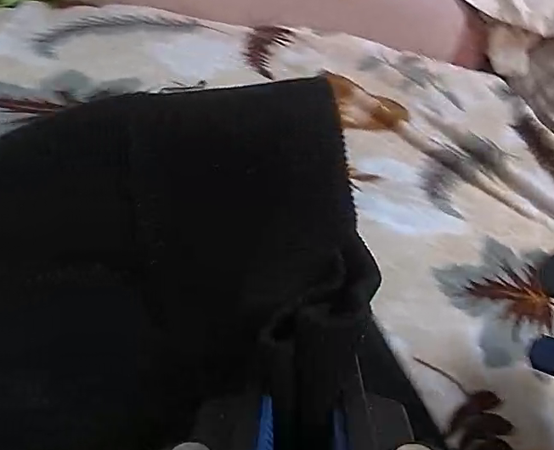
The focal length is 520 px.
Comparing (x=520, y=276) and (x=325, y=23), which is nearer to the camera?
(x=520, y=276)

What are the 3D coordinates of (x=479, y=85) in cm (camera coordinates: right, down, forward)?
(30.3, -21.0, 72.4)

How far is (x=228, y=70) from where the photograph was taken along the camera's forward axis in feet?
1.63

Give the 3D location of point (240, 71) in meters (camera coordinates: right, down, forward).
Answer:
(-0.037, -0.152, 0.503)

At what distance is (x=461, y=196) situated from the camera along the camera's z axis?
0.46 metres

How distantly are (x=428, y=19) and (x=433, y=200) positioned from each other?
42.7 cm

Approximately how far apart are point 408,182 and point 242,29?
29.8 centimetres

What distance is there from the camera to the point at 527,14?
702 millimetres

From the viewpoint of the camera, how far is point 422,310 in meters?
0.32

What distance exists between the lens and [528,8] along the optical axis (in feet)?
2.29

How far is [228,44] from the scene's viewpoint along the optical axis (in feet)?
1.79

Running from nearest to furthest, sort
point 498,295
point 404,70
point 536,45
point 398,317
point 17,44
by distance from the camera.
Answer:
point 398,317 → point 498,295 → point 17,44 → point 404,70 → point 536,45

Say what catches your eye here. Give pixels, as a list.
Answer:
- black pants (90, 258)

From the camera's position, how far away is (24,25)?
0.43 metres

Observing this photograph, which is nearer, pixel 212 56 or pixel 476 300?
pixel 476 300

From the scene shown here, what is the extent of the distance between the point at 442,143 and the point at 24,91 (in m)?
0.40

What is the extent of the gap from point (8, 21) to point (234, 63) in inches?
9.08

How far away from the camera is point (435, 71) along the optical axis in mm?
702
